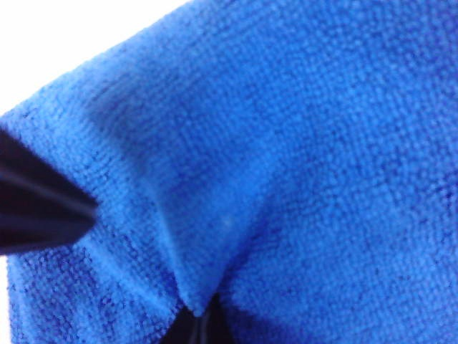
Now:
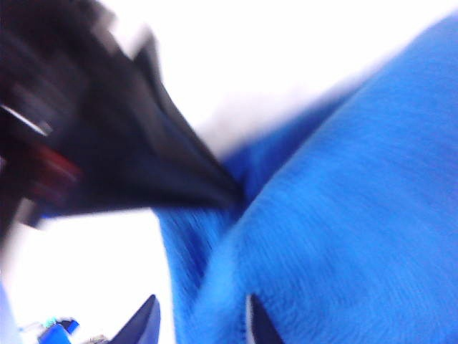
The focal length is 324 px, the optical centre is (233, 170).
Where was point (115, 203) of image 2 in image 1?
moved
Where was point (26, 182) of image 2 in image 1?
moved
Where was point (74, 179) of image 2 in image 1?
moved
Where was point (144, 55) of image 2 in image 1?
moved
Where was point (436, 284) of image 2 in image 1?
out of view
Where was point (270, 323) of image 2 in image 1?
on the gripper
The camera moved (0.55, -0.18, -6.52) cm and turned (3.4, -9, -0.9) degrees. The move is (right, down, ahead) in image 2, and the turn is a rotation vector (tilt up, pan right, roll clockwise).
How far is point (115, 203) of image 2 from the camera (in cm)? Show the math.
In image 1: it moved, so can't triangulate
Estimated depth ~ 12.8 cm
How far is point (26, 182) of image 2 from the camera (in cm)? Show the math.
In image 1: it moved, so can't triangulate
Estimated depth ~ 8.8 cm
